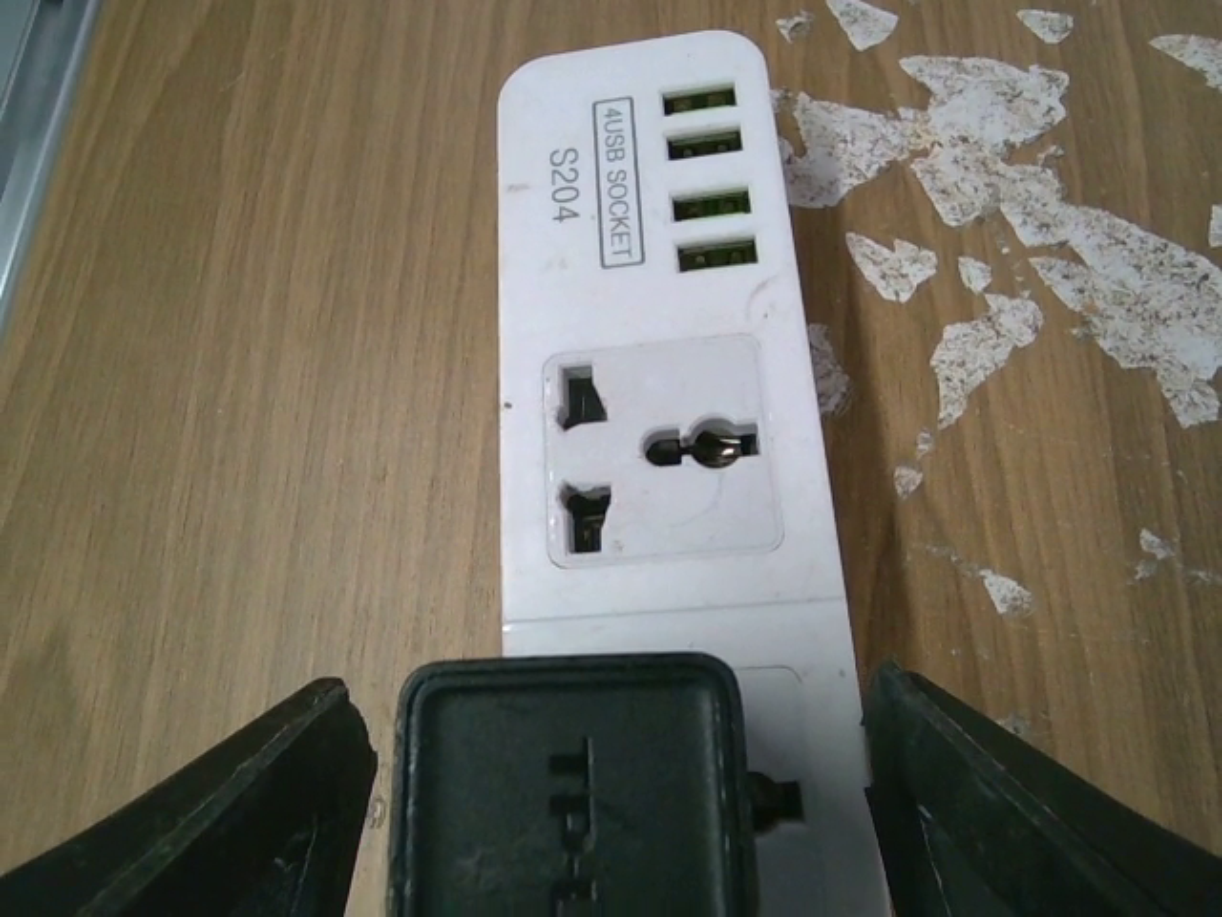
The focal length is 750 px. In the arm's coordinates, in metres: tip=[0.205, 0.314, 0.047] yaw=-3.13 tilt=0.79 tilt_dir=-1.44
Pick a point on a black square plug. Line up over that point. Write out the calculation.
Black square plug: at (564, 793)
Where the gripper would land: (617, 718)
Offset right in the picture ≈ 0.002 m
Offset up in the picture ≈ -0.005 m
Picture right, in the arm's axes = (cos(yaw), sin(yaw)) = (cos(-3.13), sin(-3.13)) = (-1.000, -0.012)
Picture up, in the arm's axes = (-sin(yaw), cos(yaw)) = (0.012, -1.000)
Move = offset right × picture right + offset up × picture up = 0.002 × (-1.000, -0.012) + (-0.005) × (0.012, -1.000) = (-0.002, 0.005) m
New position = tip + move = (0.205, 0.314) + (-0.002, 0.005) = (0.203, 0.319) m
Distance to move = √((-0.002)² + 0.005²) = 0.005 m
Already lined up (within 0.02 m)? 0.005 < 0.02, so yes
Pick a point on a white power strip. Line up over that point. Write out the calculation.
White power strip: at (669, 287)
Where the gripper would land: (617, 718)
Offset right in the picture ≈ 0.009 m
Offset up in the picture ≈ 0.064 m
Picture right, in the arm's axes = (cos(yaw), sin(yaw)) = (cos(-3.13), sin(-3.13)) = (-1.000, -0.012)
Picture up, in the arm's axes = (-sin(yaw), cos(yaw)) = (0.012, -1.000)
Move = offset right × picture right + offset up × picture up = 0.009 × (-1.000, -0.012) + 0.064 × (0.012, -1.000) = (-0.008, -0.064) m
New position = tip + move = (0.205, 0.314) + (-0.008, -0.064) = (0.197, 0.250) m
Distance to move = √((-0.008)² + (-0.064)²) = 0.064 m
Already lined up (within 0.02 m)? 0.064 ≥ 0.02, so no
